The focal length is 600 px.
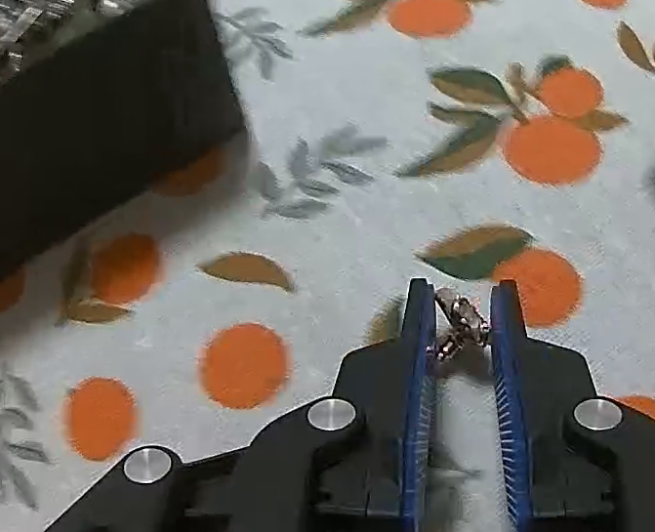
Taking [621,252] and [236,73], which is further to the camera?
[236,73]

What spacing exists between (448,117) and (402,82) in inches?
0.76

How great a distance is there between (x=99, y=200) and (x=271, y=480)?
109mm

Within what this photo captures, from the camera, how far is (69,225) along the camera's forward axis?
0.522 ft

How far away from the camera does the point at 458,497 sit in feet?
0.39

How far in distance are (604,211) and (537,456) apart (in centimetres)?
8.8

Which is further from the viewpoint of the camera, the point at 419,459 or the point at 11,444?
the point at 11,444

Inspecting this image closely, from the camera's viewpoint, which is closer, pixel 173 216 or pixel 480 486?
pixel 480 486

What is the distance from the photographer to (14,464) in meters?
0.14

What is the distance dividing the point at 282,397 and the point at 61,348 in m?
0.06

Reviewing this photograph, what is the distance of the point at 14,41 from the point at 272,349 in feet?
0.47

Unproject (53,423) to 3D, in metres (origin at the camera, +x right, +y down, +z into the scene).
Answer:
(-0.071, 0.042, 0.139)

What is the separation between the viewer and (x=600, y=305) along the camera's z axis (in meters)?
0.13

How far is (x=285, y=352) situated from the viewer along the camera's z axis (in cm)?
14.0

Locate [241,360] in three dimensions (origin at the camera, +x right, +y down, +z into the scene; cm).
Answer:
(-2.1, 2.3, 14.1)

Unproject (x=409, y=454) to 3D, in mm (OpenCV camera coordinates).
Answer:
(10, 27, 81)

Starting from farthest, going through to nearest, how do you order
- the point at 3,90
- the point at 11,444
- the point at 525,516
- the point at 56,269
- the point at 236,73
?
1. the point at 236,73
2. the point at 56,269
3. the point at 11,444
4. the point at 3,90
5. the point at 525,516

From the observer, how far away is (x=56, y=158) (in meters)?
0.14

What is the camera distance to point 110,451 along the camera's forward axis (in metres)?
0.13

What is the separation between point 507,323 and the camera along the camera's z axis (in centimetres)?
10.6

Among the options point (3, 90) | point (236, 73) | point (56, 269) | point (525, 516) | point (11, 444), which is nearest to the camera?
point (525, 516)

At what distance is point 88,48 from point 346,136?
0.08 metres

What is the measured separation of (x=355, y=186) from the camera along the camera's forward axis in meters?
0.16
